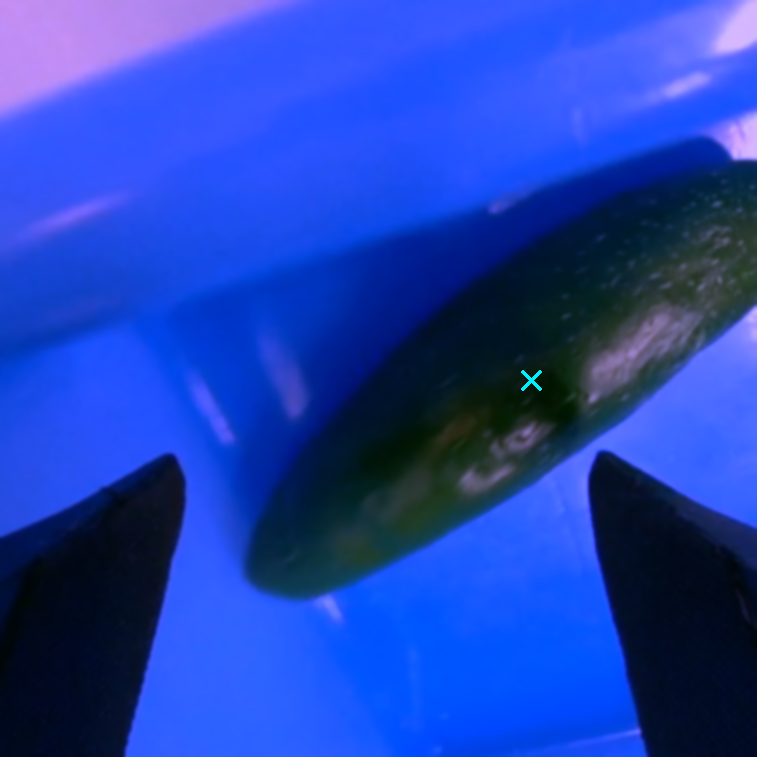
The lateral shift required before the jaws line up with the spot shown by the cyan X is 1.3 in right.
